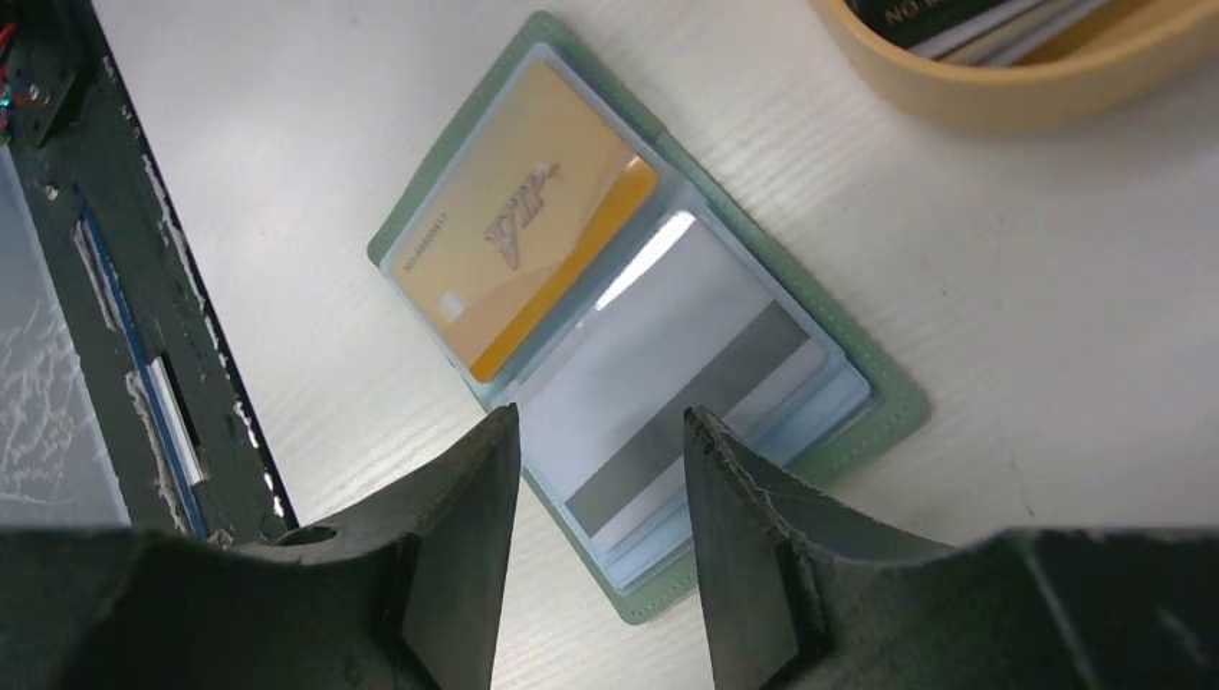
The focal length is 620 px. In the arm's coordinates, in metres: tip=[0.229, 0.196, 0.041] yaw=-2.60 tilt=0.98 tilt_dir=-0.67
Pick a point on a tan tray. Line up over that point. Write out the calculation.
Tan tray: at (1144, 36)
Where the gripper would land: (642, 408)
Offset right in the image: about 0.100 m
Offset up in the image: about 0.063 m
Image right, in the arm's axes = (cos(yaw), sin(yaw)) = (cos(-2.60), sin(-2.60)) = (-0.857, -0.516)
Image up, in the arm's axes = (-sin(yaw), cos(yaw)) = (0.516, -0.857)
Move = offset right * image right + offset up * image up = 0.100 * (-0.857, -0.516) + 0.063 * (0.516, -0.857) = (-0.053, -0.106) m
Goal = tip + move = (0.229, 0.196) + (-0.053, -0.106) = (0.176, 0.090) m
Distance to move = sqrt((-0.053)^2 + (-0.106)^2) = 0.119 m
Lined up to begin with (within 0.02 m)? 0.119 >= 0.02, so no
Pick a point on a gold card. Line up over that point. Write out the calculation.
Gold card: at (548, 186)
Where the gripper would land: (642, 408)
Offset right in the image: about -0.027 m
Offset up in the image: about 0.064 m
Image right, in the arm's axes = (cos(yaw), sin(yaw)) = (cos(-2.60), sin(-2.60)) = (-0.857, -0.516)
Image up, in the arm's axes = (-sin(yaw), cos(yaw)) = (0.516, -0.857)
Move = offset right * image right + offset up * image up = -0.027 * (-0.857, -0.516) + 0.064 * (0.516, -0.857) = (0.056, -0.041) m
Goal = tip + move = (0.229, 0.196) + (0.056, -0.041) = (0.285, 0.155) m
Distance to move = sqrt(0.056^2 + (-0.041)^2) = 0.069 m
Lined up to begin with (within 0.02 m)? 0.069 >= 0.02, so no
